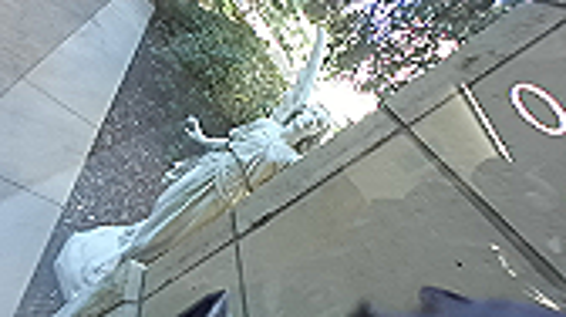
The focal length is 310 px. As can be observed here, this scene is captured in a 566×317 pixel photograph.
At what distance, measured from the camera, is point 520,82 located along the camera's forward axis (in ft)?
1.23

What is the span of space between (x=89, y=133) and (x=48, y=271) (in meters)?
0.83

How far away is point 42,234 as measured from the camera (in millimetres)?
1164

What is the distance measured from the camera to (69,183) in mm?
1361

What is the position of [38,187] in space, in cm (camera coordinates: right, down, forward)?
(-99.5, 11.6, 124.7)

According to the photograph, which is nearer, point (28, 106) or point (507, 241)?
point (507, 241)

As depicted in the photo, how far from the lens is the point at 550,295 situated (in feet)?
0.85

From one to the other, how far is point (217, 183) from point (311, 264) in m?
0.57

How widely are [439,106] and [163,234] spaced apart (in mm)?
927

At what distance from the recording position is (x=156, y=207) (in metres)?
1.08

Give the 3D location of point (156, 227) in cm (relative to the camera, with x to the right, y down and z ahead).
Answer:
(-42.9, 23.7, 104.8)

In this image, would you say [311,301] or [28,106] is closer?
[311,301]

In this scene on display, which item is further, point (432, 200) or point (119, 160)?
point (119, 160)

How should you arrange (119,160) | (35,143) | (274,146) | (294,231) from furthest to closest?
1. (119,160)
2. (35,143)
3. (274,146)
4. (294,231)

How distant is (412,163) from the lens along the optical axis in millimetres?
409

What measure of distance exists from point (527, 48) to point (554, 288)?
29.8 cm

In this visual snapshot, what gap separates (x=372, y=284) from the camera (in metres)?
0.36

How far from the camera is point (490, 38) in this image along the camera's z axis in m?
0.43

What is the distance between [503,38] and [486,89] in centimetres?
8.7

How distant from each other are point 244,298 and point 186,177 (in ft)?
2.06

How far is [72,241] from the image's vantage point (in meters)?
1.22

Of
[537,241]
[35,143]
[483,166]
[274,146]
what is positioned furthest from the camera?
[35,143]

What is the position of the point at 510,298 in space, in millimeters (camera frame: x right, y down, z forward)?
(207, 126, 274)
